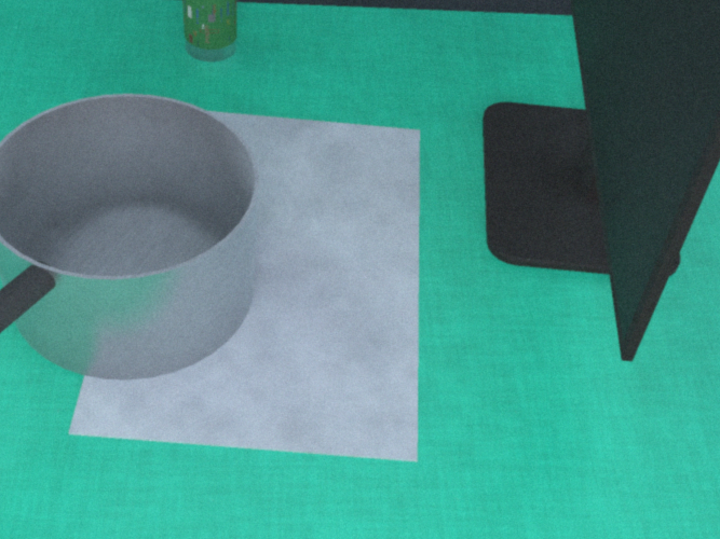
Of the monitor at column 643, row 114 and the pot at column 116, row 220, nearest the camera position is the monitor.
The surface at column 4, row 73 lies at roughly 102.7 cm from the camera.
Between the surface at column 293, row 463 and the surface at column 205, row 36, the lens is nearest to the surface at column 293, row 463.
